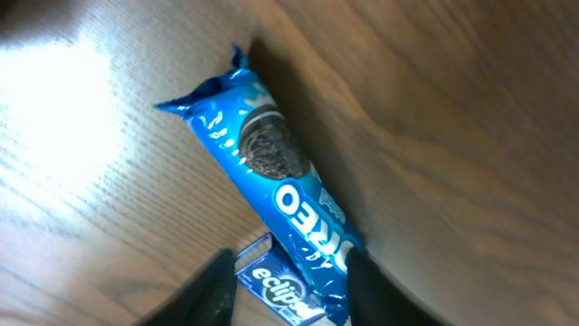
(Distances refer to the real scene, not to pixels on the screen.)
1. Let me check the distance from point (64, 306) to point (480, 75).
I'd say 34.2 centimetres.
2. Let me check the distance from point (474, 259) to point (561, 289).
I'd say 10.6 centimetres.
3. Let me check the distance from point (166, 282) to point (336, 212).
I'd say 14.8 centimetres.
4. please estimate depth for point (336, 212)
It's about 17.7 centimetres away.
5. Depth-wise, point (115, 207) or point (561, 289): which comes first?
Looks like point (115, 207).
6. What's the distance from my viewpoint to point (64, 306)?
The camera is 22.8 centimetres from point (64, 306).
